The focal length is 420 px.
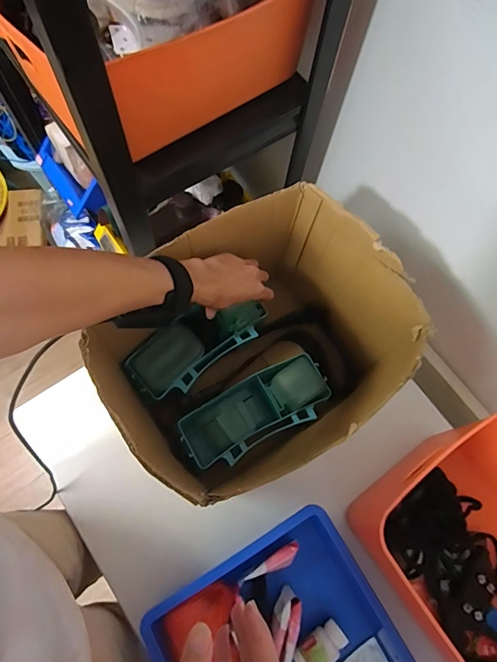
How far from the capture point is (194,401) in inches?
25.20

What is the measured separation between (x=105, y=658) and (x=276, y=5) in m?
0.822

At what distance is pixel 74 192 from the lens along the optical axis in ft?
3.503

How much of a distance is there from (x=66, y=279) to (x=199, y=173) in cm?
34.8

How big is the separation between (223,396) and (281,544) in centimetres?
22.5

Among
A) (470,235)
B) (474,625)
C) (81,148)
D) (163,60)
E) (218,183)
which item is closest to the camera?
(163,60)

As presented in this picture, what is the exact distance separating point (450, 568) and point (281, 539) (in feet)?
0.883

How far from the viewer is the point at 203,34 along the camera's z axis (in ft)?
1.401

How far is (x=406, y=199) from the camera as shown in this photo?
80.0cm

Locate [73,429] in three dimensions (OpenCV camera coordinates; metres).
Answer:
(-0.296, 0.166, 0.701)

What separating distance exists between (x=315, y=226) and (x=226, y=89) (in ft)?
0.691

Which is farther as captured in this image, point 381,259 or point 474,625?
point 474,625

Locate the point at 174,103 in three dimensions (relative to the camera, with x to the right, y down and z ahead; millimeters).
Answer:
(-88, -269, 491)

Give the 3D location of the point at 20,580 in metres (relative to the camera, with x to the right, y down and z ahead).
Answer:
(-0.228, 0.249, 0.415)

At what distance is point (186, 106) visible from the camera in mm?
510

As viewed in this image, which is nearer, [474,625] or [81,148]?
[81,148]

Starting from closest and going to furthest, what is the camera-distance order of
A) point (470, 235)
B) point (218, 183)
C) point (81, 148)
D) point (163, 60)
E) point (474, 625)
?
1. point (163, 60)
2. point (81, 148)
3. point (474, 625)
4. point (470, 235)
5. point (218, 183)

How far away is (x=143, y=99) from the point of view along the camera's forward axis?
0.455 m

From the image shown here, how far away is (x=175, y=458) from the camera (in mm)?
616

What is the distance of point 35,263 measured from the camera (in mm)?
277

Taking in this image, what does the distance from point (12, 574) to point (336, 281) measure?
1.780 feet

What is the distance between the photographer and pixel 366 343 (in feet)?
2.139

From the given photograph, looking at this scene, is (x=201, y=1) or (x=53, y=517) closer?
(x=201, y=1)
